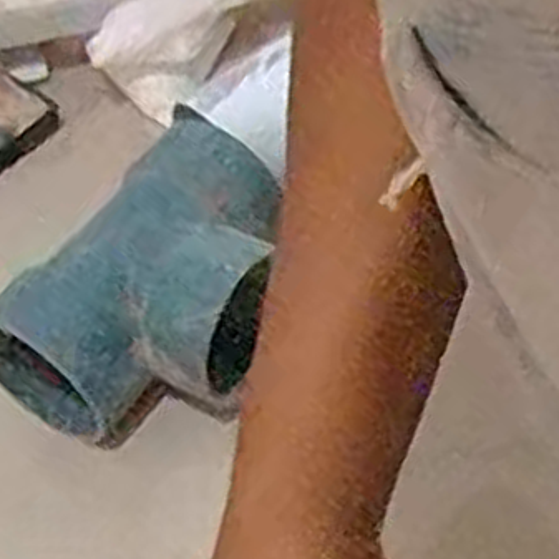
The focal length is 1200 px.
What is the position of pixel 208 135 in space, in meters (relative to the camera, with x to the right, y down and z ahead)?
(-0.036, -0.075, 0.636)

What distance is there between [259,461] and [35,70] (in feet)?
1.577

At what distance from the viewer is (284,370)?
0.378 metres

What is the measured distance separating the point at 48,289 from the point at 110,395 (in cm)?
5.7

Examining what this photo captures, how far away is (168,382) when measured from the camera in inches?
22.77

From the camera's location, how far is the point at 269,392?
1.236 ft

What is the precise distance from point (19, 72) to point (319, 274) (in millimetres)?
450

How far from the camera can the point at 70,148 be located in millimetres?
786

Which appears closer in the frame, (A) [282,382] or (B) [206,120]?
(A) [282,382]

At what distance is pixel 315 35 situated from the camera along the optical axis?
0.407m

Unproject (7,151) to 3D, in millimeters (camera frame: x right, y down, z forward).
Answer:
(-163, -76, 750)

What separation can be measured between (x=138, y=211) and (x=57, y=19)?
257 mm

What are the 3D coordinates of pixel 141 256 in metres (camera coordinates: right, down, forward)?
(-0.066, -0.011, 0.590)

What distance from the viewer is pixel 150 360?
0.577m

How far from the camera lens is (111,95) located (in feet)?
2.642

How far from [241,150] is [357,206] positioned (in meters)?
0.263

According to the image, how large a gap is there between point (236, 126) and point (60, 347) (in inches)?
6.25

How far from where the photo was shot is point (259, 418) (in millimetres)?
374

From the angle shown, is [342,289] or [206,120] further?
[206,120]

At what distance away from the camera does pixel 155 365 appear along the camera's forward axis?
0.577 meters
